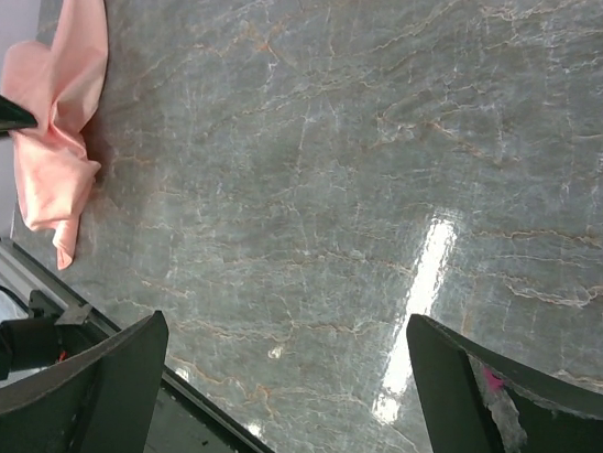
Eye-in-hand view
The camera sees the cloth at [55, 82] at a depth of 0.444 m.
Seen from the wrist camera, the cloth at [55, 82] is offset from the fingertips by 0.242 m left.
